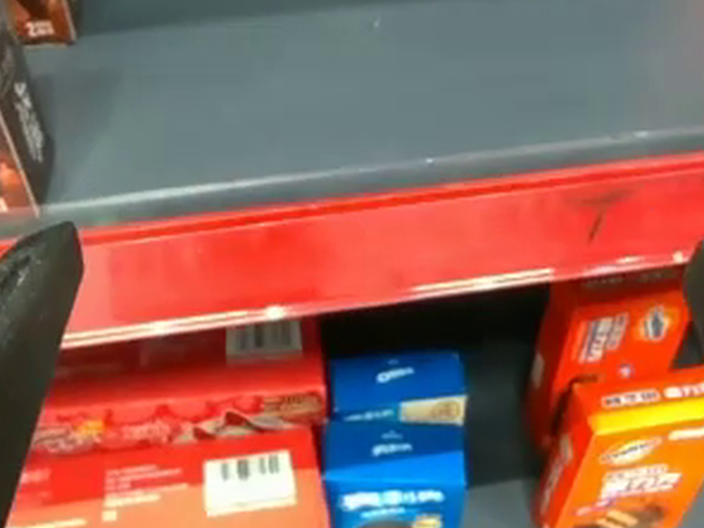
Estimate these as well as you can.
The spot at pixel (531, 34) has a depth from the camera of 0.347 m.
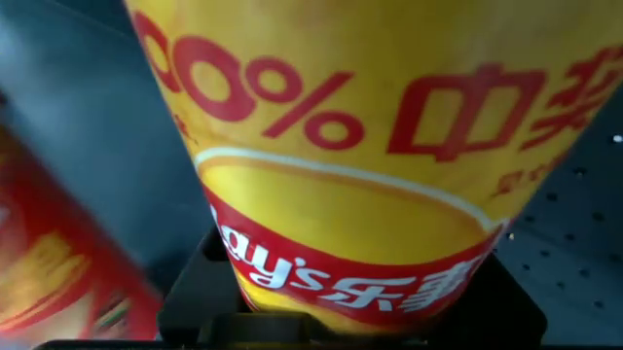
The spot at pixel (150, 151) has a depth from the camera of 0.366 m.
